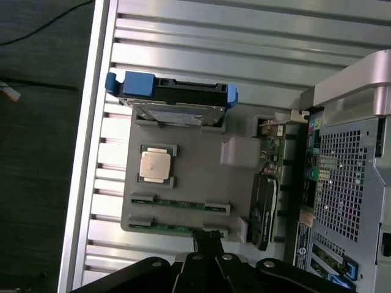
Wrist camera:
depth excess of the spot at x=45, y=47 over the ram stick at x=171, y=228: 35.7 in.
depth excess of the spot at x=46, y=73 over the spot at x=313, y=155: 36.2 in.
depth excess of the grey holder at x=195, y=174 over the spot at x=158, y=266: 10.6 in.
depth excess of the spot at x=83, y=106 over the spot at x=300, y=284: 11.5 in.
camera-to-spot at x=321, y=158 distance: 12.3 in.
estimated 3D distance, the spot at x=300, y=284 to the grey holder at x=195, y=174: 11.1 in.
